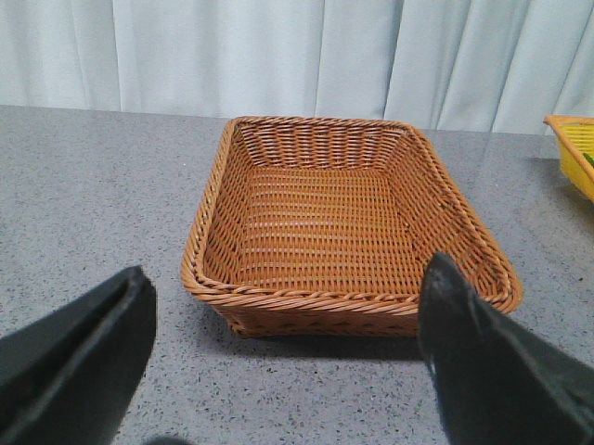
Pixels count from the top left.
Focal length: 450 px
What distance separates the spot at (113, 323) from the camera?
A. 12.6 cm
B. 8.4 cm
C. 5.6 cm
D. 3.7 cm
B
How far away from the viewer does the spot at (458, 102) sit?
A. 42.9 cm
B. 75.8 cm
B
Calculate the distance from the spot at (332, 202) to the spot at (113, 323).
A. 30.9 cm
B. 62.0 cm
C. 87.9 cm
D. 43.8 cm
D
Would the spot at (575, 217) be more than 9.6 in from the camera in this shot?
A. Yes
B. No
A
